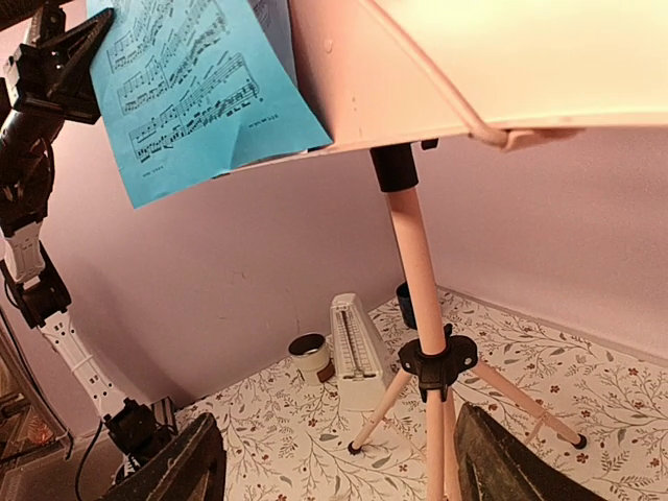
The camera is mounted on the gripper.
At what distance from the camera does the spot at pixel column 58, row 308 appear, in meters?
~0.463 m
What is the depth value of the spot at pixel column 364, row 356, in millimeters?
~560 mm
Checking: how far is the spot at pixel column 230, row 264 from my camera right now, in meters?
~0.777 m
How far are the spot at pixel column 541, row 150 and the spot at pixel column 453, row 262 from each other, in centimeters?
~38.0 cm
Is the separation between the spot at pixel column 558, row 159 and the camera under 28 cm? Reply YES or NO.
NO
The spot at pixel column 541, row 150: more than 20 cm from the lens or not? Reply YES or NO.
YES
